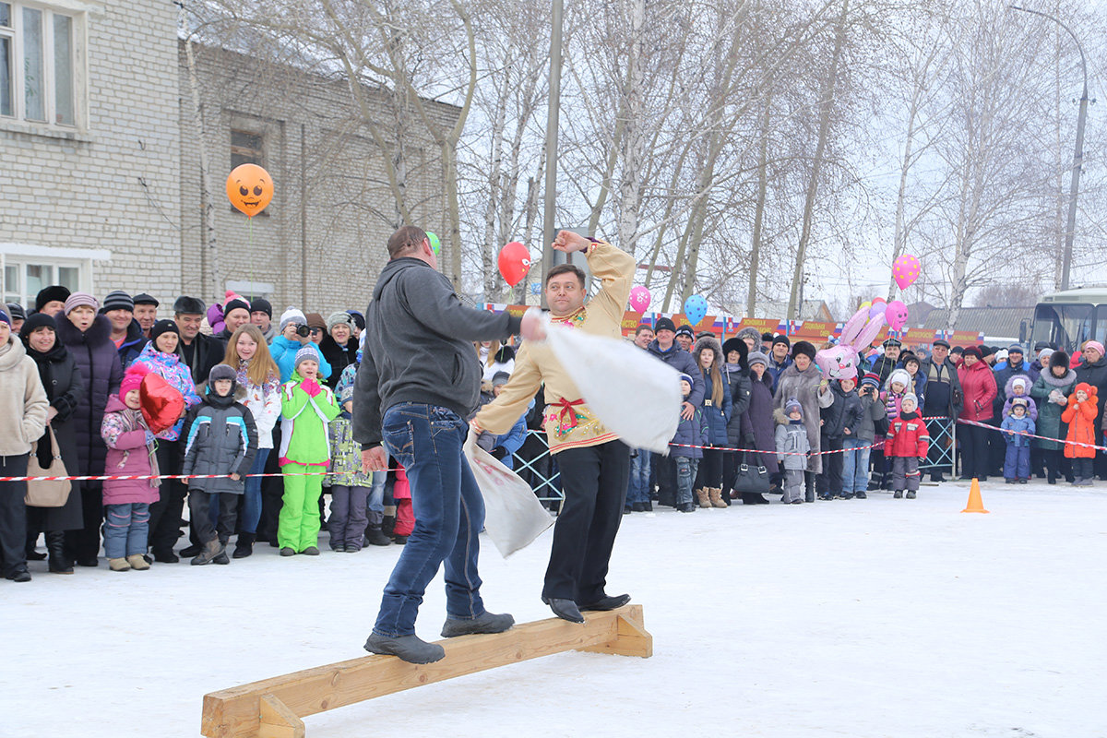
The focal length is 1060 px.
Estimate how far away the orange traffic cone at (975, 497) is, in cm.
1165.2
